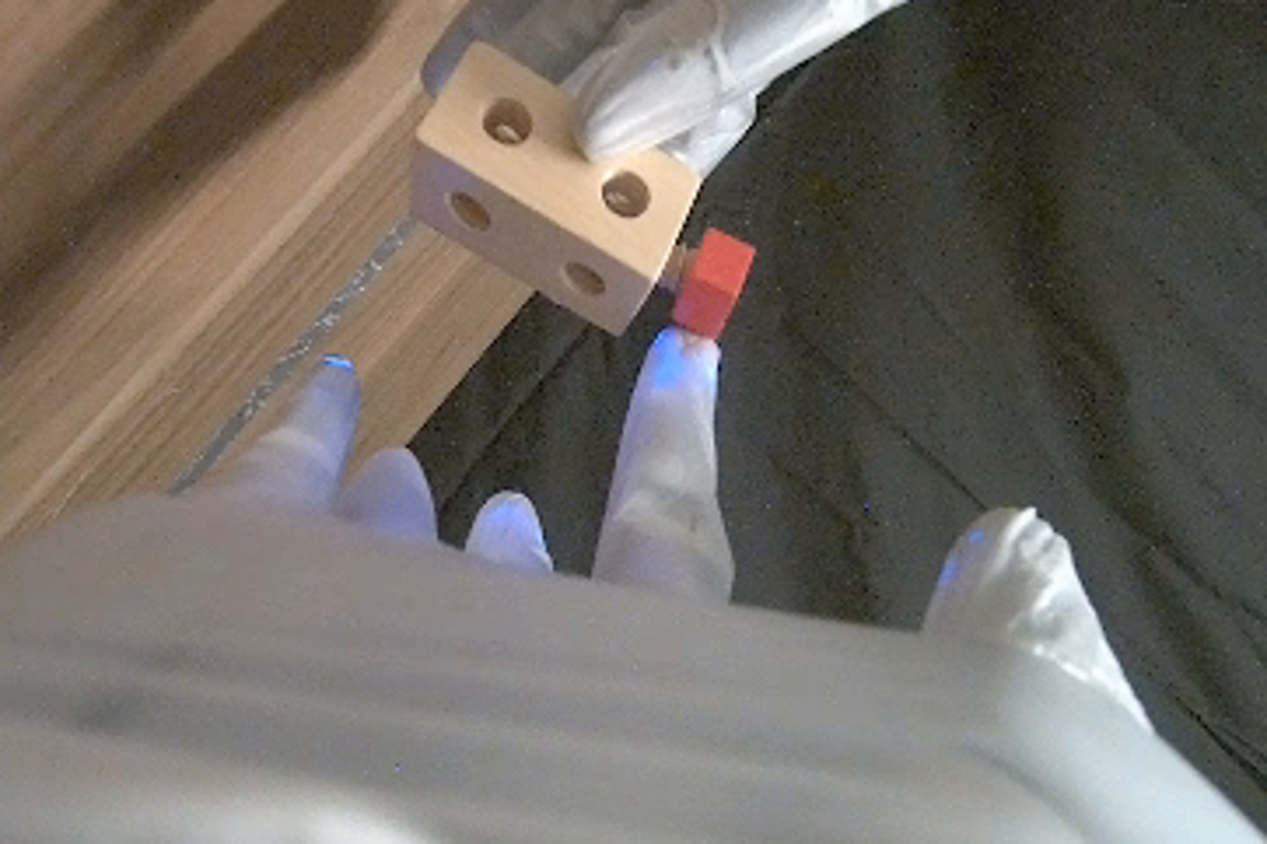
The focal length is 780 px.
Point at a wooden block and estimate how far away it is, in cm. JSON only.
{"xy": [554, 187], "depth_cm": 17.3}
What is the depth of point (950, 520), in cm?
65.8
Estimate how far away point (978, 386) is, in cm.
67.8
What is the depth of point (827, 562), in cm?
64.8
